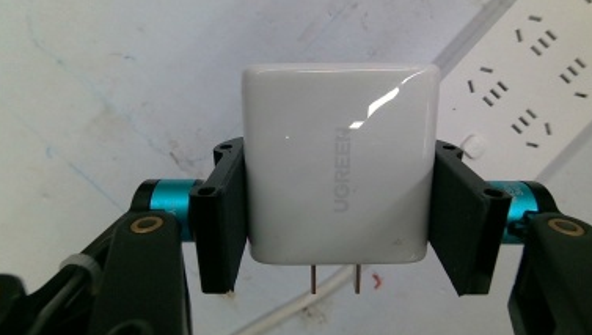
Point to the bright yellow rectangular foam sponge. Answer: not in view
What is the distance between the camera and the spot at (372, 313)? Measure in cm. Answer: 25.4 cm
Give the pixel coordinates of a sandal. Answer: sandal not visible
